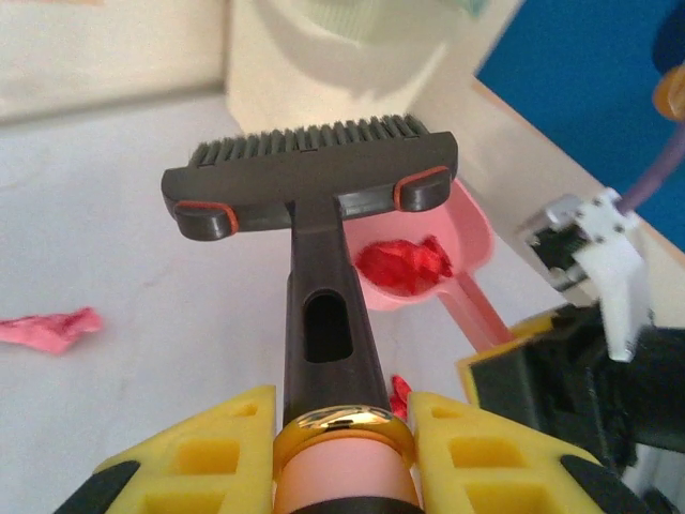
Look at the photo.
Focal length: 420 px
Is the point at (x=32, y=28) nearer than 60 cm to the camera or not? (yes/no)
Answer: yes
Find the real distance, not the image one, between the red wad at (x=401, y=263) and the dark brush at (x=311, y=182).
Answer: 10.4 cm
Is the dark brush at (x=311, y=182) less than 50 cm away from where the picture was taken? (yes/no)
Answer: yes
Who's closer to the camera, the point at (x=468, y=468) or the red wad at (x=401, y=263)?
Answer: the point at (x=468, y=468)
